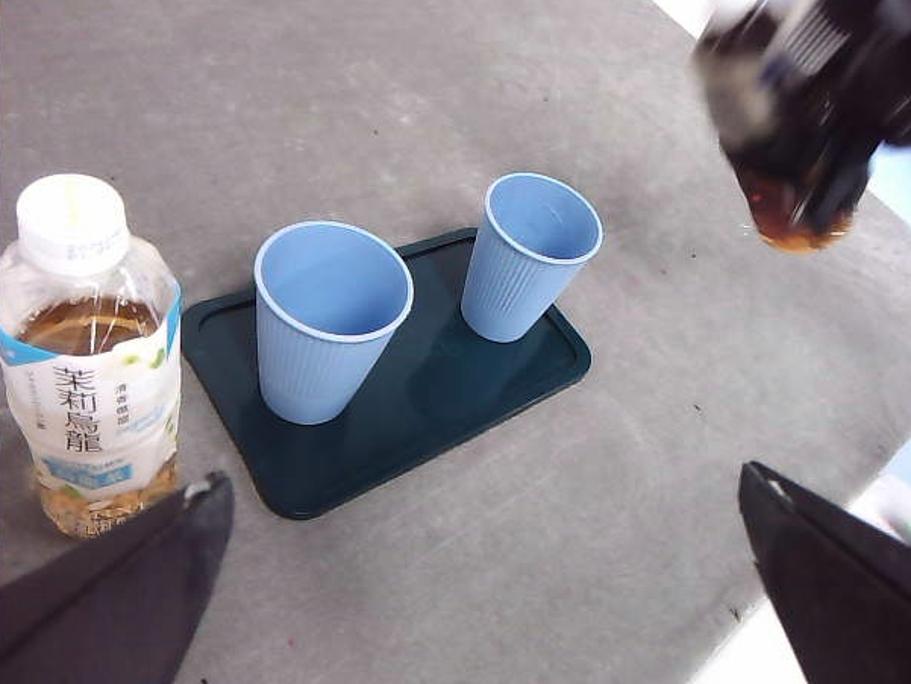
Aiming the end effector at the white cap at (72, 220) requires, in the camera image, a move up.
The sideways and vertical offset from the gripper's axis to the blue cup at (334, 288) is 0.095 m to the left and 0.057 m down.
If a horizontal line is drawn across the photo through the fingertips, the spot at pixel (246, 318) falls above it.
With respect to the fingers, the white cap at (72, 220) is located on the left.
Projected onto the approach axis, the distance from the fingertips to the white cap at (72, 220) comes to 0.110 m.
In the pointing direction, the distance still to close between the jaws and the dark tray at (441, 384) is 0.333 m.
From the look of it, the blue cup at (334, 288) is 0.417 m from the camera.
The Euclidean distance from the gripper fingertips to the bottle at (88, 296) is 0.180 m.
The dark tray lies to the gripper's left.
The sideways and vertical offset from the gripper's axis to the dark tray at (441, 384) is 0.034 m to the left and 0.140 m down.
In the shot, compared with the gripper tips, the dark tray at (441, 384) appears higher.
